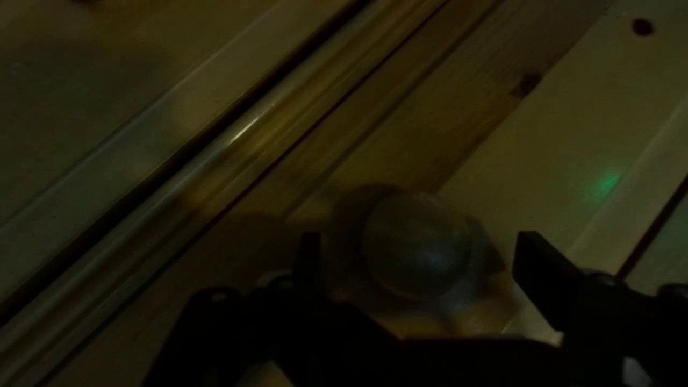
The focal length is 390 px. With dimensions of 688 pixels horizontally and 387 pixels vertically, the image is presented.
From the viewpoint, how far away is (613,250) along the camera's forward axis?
0.18 m

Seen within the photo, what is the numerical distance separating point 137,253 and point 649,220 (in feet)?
0.75

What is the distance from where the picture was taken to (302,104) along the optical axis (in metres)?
0.19

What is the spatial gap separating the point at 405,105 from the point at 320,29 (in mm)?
61

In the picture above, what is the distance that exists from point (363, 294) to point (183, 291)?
7.6cm

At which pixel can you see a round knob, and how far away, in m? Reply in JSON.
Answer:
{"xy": [416, 252], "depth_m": 0.153}

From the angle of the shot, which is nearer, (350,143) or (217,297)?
(217,297)

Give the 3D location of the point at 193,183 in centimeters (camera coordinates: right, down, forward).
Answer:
(-6.8, -0.6, 17.7)

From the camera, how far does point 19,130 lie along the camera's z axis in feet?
0.59

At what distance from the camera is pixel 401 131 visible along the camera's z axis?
0.19 m

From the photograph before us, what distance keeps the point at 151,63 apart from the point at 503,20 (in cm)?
18.2

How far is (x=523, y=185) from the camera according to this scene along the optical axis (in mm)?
183

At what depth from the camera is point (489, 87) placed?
0.653 feet

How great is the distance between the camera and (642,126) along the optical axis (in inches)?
7.60

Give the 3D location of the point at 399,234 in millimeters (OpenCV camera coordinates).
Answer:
(21, 15, 156)

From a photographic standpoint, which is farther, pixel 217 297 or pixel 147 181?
pixel 147 181

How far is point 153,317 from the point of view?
0.16 metres

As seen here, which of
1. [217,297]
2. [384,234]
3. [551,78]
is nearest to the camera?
[217,297]
